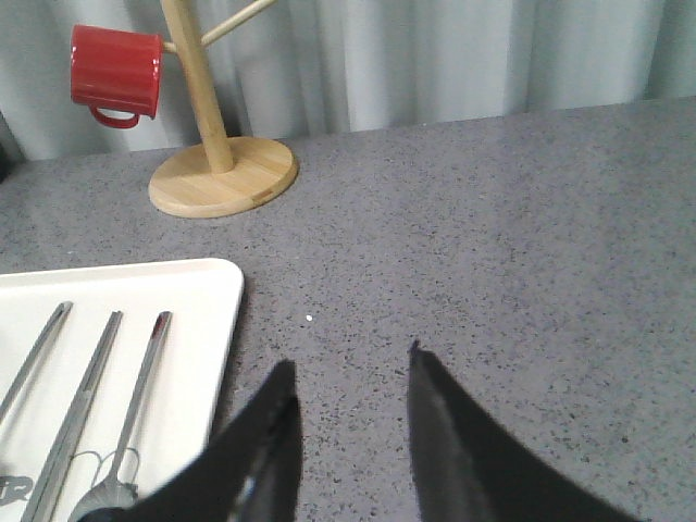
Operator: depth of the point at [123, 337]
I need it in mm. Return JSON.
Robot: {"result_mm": 382}
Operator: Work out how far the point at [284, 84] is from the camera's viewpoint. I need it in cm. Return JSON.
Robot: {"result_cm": 58.8}
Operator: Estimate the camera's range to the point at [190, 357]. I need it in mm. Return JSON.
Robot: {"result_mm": 361}
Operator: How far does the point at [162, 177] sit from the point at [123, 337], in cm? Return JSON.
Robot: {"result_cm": 21.1}
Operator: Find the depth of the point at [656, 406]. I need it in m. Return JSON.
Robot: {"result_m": 0.301}
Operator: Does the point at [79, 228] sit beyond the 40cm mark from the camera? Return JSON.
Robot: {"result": true}
